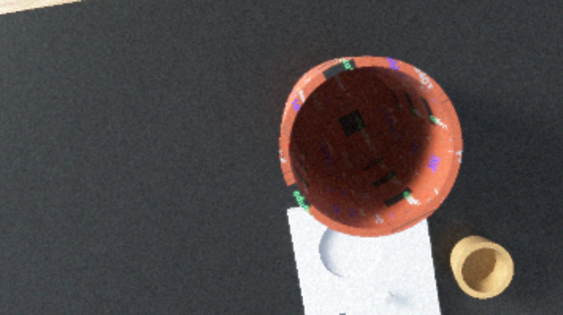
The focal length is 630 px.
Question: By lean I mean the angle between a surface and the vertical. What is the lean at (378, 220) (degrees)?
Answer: 1 deg.

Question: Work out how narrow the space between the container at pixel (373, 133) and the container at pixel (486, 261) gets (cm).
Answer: 8.1 cm.

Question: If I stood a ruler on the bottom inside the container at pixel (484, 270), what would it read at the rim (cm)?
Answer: 1.9 cm.

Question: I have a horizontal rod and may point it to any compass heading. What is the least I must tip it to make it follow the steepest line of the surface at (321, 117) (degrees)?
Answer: 0 deg.

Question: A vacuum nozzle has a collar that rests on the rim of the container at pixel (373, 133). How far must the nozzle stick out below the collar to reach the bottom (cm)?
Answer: 14.6 cm.

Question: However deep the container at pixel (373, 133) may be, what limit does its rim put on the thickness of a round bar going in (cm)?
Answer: 8.1 cm.

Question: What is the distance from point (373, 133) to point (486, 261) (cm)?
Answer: 12.9 cm.

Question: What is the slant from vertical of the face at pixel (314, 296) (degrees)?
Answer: 90 deg.

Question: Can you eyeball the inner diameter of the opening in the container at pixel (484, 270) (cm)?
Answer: 3.3 cm.

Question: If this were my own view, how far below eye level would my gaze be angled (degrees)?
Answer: 81 deg.

